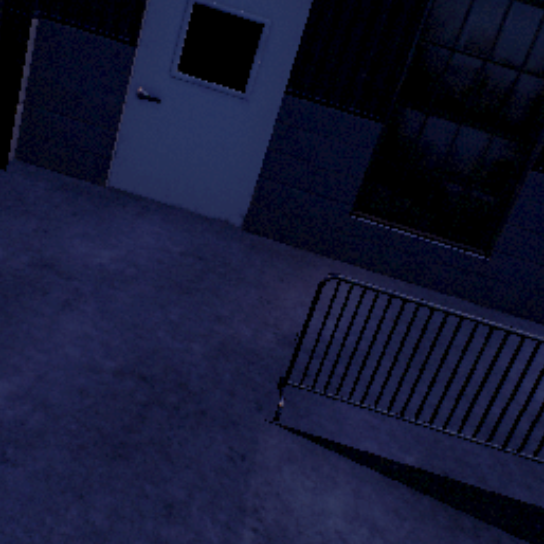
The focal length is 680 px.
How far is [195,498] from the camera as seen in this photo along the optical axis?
3.59m

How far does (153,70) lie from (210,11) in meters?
0.81

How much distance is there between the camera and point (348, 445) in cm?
440

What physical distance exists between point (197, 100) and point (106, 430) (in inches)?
151

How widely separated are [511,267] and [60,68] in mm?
4965

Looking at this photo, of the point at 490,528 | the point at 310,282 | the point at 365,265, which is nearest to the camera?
the point at 490,528

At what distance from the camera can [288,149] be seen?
668cm

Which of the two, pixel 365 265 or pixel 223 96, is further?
pixel 365 265

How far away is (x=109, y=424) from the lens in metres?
3.87

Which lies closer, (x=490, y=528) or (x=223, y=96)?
(x=490, y=528)

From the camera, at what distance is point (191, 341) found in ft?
16.0

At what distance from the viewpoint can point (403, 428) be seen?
4.75m

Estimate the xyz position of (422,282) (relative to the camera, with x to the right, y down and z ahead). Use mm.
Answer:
(1547, 78, 7154)

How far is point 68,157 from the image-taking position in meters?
6.88

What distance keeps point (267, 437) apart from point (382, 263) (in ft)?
10.8

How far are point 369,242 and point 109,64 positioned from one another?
10.4ft

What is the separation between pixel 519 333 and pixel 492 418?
1.27 metres

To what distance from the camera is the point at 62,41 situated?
641cm

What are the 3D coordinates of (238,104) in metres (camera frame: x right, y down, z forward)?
(-0.35, -1.69, 6.62)

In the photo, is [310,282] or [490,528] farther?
[310,282]

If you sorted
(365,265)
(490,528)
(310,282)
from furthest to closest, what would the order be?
(365,265), (310,282), (490,528)

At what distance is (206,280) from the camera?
581 cm

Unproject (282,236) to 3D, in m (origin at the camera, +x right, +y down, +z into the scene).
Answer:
(0.09, -0.40, 7.06)
